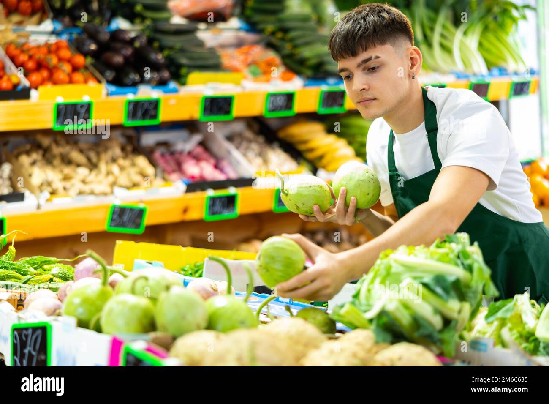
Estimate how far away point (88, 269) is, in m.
2.035
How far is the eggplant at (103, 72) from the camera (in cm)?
381.6
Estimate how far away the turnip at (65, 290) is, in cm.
188.4
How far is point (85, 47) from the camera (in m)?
3.930
